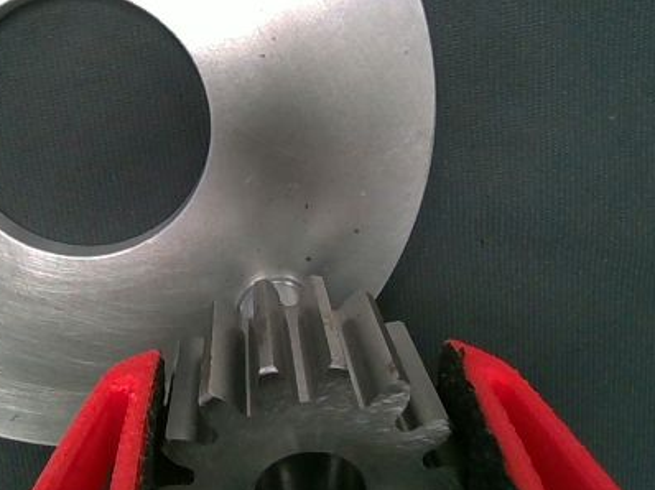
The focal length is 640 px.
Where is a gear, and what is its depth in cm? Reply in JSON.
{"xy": [306, 410], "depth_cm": 7.8}
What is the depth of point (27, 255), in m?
0.13
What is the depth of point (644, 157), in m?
0.13
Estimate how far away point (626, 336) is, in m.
0.14
